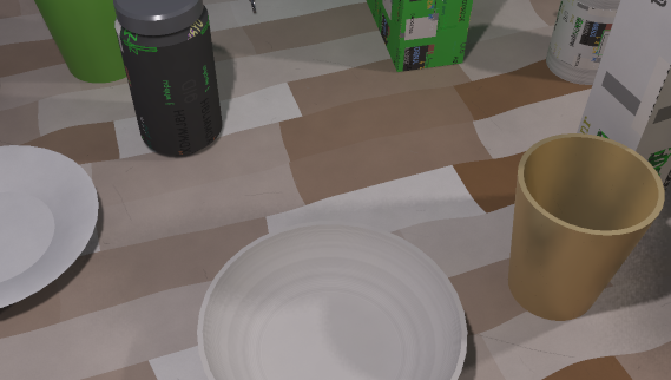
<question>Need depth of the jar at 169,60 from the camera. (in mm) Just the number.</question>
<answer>487</answer>
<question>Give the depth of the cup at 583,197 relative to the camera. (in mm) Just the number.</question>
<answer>460</answer>
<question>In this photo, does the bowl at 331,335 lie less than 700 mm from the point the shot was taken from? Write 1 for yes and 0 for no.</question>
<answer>1</answer>
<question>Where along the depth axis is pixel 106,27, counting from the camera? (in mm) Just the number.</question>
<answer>568</answer>
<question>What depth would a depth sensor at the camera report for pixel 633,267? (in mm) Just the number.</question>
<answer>490</answer>
